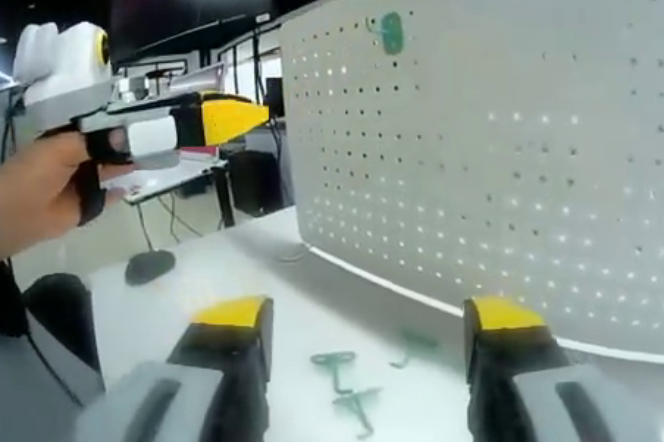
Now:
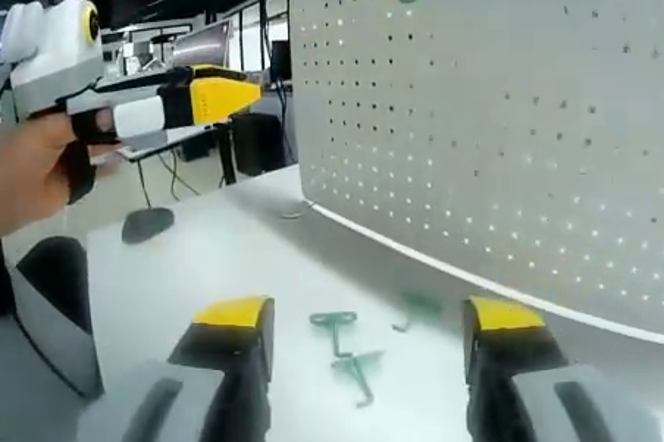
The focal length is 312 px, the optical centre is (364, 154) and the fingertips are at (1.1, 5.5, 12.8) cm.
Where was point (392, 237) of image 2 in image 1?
[390, 279]
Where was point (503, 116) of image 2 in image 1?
[487, 161]
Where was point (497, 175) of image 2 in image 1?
[484, 217]
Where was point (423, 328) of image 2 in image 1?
[421, 363]
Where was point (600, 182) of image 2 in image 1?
[584, 218]
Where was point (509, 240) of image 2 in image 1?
[499, 277]
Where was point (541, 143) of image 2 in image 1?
[525, 185]
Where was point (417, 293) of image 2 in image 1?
[414, 331]
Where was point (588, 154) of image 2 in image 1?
[571, 194]
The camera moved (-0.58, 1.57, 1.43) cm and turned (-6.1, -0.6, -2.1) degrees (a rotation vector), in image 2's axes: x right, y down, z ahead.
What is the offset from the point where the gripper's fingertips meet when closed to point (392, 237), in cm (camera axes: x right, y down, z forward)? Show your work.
Same point in image 1: (390, 279)
Lens distortion: small
With the camera's turn undone = (390, 279) rotated by (6.1, 0.6, 2.1) degrees = (388, 243)
Parallax in y = 243 - 237 = 6 px, too small to triangulate
Depth by eye ≈ 38.5 cm
Right of the camera ≈ 3.6 cm
Down from the camera ≈ 10.5 cm
Offset = (right, down, depth) - fingertips = (3.6, 10.5, 38.5) - (1.1, 5.5, 12.8) = (2.5, 5.0, 25.7) cm
Between the fingers? no
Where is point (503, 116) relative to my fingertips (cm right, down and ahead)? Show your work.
Same point in image 1: (487, 161)
Lens distortion: too large to triangulate
Depth by eye ≈ 25.2 cm
Right of the camera ≈ 12.1 cm
Down from the camera ≈ -3.3 cm
Offset = (right, down, depth) - fingertips = (12.1, -3.3, 25.2) - (1.1, 5.5, 12.8) = (11.0, -8.8, 12.4) cm
Between the fingers? no
